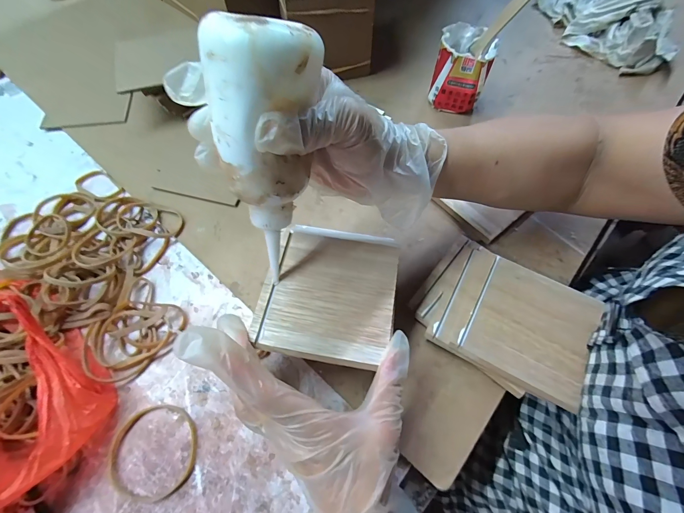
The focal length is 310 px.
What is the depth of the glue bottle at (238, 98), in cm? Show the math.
Opposite edges: (308, 25), (273, 283)
Real size ≈ 16.1 cm
Size in the image = √((308 − 273)² + (283 − 25)²) = 260 px
Depth = focal length × real size ÷ size in the image = 310 × 16.1 ÷ 260 = 19.2 cm
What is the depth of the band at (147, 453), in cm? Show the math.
Opposite edges: (153, 405), (152, 502)
Real size ≈ 7.8 cm
Size in the image = √((153 − 152)² + (502 − 405)²) = 97 px
Depth = focal length × real size ÷ size in the image = 310 × 7.8 ÷ 97 = 24.9 cm
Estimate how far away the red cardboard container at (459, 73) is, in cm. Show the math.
Opposite edges: (473, 25), (453, 113)
Real size ≈ 11.8 cm
Size in the image = √((473 − 453)² + (113 − 25)²) = 90 px
Depth = focal length × real size ÷ size in the image = 310 × 11.8 ÷ 90 = 40.6 cm
